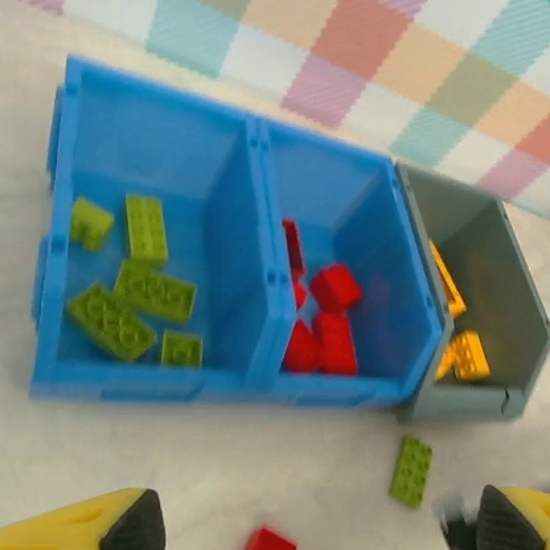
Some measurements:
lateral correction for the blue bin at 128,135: left
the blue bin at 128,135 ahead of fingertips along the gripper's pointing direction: 39.4 cm
